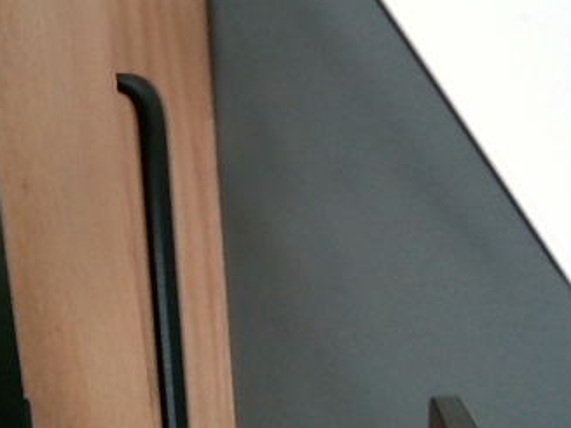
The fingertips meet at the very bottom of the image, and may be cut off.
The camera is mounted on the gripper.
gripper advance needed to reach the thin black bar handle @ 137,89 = 11.4 cm.
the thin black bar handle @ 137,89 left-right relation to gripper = Left.
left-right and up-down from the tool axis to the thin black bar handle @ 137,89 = Left 4.0 cm; up 7.4 cm.
